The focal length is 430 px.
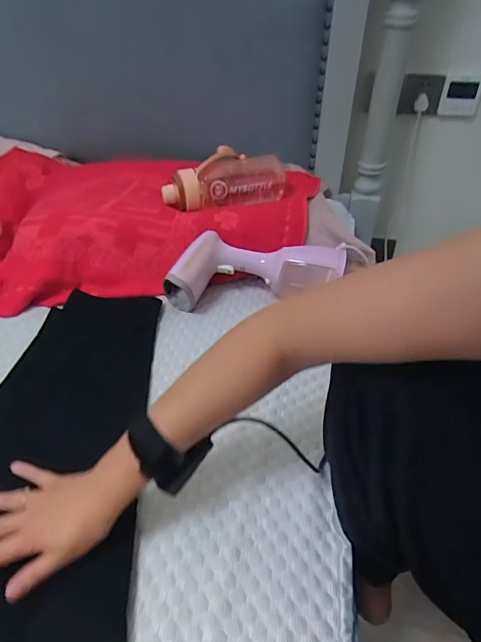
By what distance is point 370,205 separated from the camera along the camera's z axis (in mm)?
1006

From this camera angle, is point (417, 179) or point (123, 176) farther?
point (417, 179)

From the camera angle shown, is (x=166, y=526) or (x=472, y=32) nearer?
(x=166, y=526)

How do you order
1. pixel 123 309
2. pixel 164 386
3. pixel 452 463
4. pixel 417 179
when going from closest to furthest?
pixel 452 463 → pixel 164 386 → pixel 123 309 → pixel 417 179

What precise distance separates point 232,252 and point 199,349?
170mm

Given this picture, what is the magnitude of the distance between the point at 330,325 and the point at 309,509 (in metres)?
0.269

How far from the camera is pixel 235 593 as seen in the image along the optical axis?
0.424 meters

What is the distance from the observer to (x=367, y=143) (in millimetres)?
1155

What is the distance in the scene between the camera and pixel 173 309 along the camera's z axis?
0.742 m

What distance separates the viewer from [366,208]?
1017 millimetres

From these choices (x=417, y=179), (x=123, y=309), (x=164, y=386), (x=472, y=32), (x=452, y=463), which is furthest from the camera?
(x=417, y=179)

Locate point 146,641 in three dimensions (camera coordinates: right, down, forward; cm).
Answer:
(-8.4, 28.6, 38.5)

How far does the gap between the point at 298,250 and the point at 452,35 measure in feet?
1.754

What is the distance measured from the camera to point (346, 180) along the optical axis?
130.8 cm

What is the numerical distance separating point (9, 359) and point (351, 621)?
55.3 cm

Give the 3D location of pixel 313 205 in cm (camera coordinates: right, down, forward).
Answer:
(13.2, -20.7, 77.3)

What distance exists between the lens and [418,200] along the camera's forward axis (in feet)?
3.576

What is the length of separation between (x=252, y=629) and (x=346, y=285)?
1.080 feet

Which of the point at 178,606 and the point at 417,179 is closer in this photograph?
the point at 178,606

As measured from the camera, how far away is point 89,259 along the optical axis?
2.431 ft

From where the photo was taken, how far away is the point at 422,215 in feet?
3.745

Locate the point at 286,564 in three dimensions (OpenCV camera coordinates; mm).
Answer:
(48, 253, 448)

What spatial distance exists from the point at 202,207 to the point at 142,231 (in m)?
0.115
